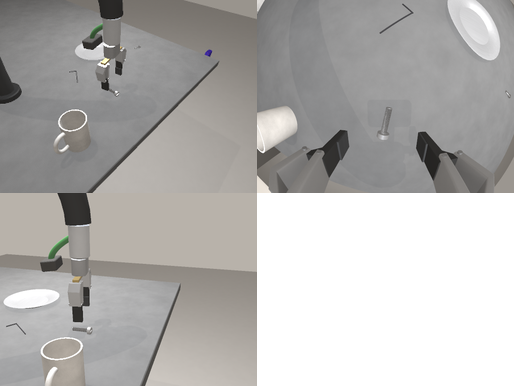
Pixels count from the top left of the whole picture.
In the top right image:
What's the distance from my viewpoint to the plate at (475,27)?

It's about 15.7 cm away.

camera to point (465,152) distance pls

Approximately 18.9 cm.

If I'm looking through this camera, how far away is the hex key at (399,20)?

The hex key at (399,20) sits about 15.8 cm away.

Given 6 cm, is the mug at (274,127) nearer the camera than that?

No.

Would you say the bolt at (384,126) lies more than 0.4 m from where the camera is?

No.

